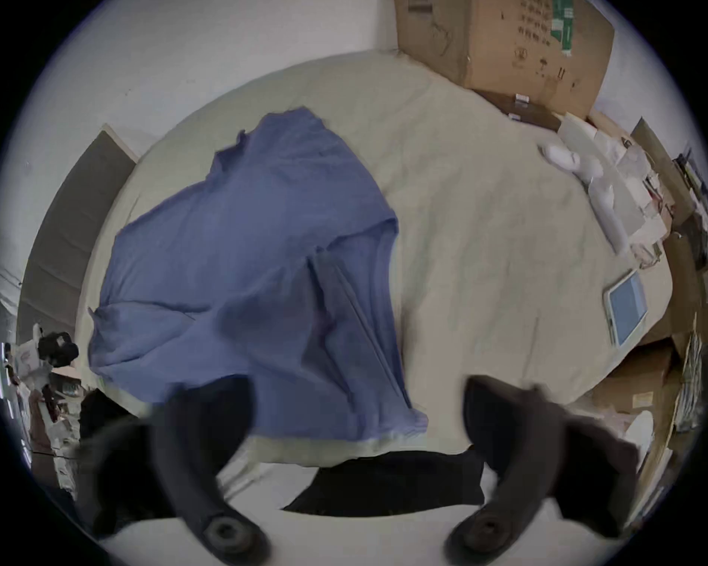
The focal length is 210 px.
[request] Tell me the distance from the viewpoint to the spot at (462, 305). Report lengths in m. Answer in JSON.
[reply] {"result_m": 0.164}
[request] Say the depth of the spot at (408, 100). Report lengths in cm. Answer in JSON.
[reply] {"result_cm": 28.7}
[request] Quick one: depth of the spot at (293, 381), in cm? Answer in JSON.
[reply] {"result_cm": 18.0}
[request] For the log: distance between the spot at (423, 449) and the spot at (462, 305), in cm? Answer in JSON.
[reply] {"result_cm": 12.5}
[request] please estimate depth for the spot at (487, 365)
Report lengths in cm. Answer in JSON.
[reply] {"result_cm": 14.4}
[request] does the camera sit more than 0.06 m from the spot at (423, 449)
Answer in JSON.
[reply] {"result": true}
